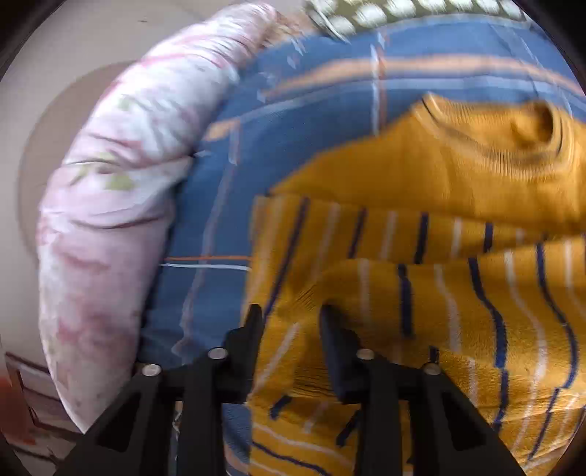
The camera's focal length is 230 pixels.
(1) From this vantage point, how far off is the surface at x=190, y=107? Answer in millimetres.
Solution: About 289 millimetres from the camera.
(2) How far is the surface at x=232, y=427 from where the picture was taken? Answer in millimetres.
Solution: Depth: 154 millimetres.
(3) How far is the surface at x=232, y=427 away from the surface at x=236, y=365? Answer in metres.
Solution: 0.146 metres or so.
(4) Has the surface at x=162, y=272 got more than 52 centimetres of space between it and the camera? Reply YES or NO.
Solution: NO
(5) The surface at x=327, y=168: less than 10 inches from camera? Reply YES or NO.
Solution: YES
